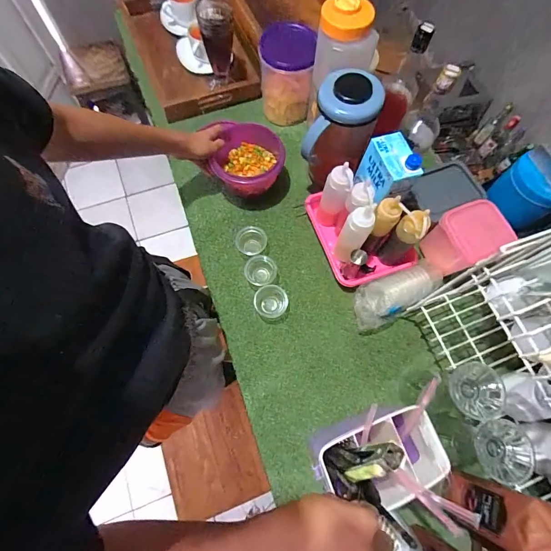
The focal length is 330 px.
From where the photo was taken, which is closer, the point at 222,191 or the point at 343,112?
the point at 343,112

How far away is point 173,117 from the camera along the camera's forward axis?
31.01 inches

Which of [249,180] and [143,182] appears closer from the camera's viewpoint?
[249,180]

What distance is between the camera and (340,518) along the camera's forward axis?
349 millimetres

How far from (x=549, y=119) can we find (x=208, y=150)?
1.664 meters

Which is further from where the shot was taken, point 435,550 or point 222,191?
point 222,191

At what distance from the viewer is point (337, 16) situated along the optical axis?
0.574m

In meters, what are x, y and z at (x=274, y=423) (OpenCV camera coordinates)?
(-0.001, 0.268, 0.605)

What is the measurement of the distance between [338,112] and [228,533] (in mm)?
617

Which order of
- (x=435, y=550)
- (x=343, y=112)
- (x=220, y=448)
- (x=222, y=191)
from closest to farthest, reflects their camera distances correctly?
(x=435, y=550)
(x=343, y=112)
(x=222, y=191)
(x=220, y=448)

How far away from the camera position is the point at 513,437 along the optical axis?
1.473 feet

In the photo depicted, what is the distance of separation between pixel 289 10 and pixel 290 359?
948mm

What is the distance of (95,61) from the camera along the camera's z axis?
1.561 m

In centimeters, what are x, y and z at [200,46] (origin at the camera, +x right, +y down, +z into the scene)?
(-18.1, -55.3, 80.4)

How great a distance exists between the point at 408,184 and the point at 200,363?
1.527 ft

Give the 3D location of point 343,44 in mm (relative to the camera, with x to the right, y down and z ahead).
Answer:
(120, -403, 582)

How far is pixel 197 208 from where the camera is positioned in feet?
2.423

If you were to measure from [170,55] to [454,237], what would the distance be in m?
0.820

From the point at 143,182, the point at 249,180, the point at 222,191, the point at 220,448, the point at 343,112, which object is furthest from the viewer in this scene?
the point at 143,182

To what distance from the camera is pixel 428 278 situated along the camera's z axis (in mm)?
650

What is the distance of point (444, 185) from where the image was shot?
720 millimetres

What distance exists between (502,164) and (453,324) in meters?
1.430

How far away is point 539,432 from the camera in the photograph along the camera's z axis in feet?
1.723
